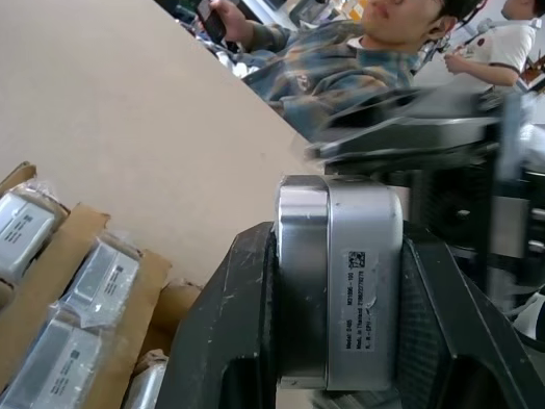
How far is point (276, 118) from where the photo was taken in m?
0.68

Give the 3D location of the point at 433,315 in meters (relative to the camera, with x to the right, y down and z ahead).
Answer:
(0.024, 0.017, 0.060)

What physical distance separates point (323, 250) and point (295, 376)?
0.94 inches

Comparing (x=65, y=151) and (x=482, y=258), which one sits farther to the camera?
(x=65, y=151)

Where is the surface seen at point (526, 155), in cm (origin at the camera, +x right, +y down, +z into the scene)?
(7.6, -1.5, 11.9)

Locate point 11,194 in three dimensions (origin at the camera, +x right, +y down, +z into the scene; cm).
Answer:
(-11.7, -0.5, 18.8)

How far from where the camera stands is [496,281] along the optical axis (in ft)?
0.40

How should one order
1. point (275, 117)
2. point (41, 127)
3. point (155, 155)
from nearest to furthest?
point (41, 127) < point (155, 155) < point (275, 117)

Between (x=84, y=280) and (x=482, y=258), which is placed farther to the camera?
(x=84, y=280)

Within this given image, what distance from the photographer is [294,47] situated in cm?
92.6

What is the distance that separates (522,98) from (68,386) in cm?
18.0

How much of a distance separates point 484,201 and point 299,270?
71 millimetres

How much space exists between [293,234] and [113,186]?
0.24m

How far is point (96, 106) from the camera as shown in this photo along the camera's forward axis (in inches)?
13.09

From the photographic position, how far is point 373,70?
2.766 ft

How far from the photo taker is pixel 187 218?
0.32 meters

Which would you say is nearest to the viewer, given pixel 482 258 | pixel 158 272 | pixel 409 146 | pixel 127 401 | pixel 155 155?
pixel 409 146

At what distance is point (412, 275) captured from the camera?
0.230 feet

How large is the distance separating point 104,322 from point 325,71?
0.79m

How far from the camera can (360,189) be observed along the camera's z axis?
0.262ft

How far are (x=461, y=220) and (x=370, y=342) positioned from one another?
2.58 inches

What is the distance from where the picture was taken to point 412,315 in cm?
6.7

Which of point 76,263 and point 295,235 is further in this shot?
point 76,263
